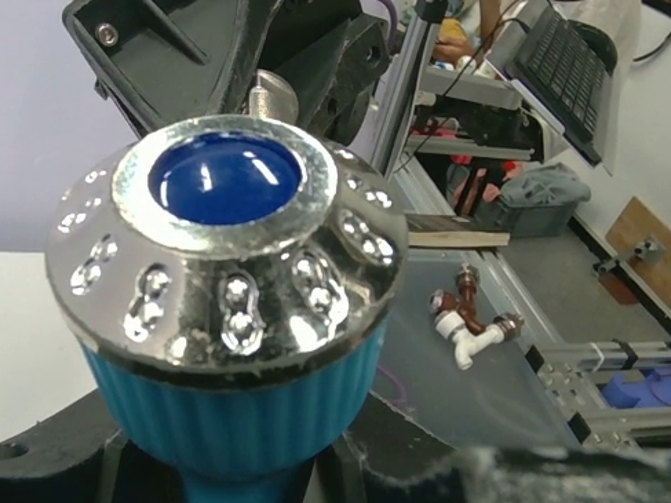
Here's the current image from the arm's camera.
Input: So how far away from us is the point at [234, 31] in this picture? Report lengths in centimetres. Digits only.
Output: 16.7
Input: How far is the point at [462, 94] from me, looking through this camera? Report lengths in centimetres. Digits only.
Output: 91.1
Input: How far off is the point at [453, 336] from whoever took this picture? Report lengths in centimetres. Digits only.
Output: 87.4
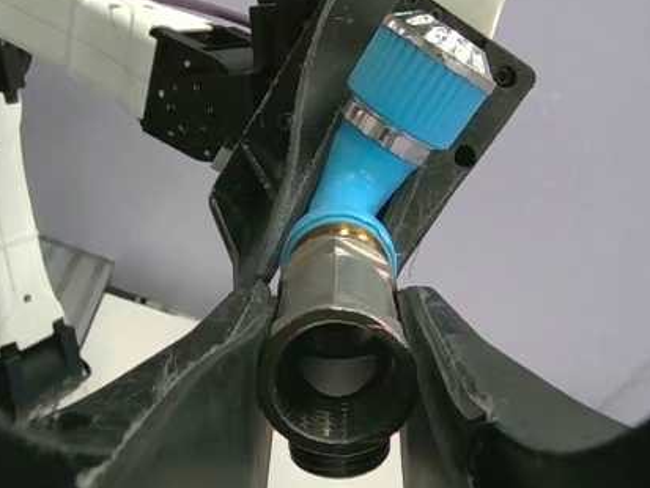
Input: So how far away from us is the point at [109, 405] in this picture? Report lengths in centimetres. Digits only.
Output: 8.1
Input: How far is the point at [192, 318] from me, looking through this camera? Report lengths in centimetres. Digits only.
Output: 86.1
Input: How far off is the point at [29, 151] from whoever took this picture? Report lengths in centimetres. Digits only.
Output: 77.1
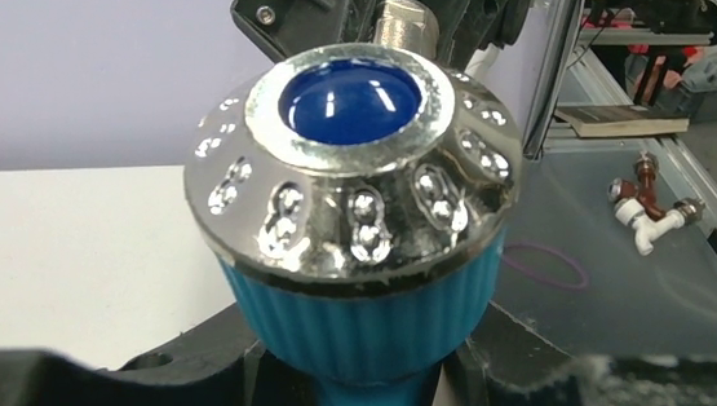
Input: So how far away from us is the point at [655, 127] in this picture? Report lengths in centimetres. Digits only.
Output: 97.7
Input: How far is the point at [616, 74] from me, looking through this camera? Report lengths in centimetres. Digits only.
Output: 157.2
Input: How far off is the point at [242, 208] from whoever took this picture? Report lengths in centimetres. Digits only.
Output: 5.7
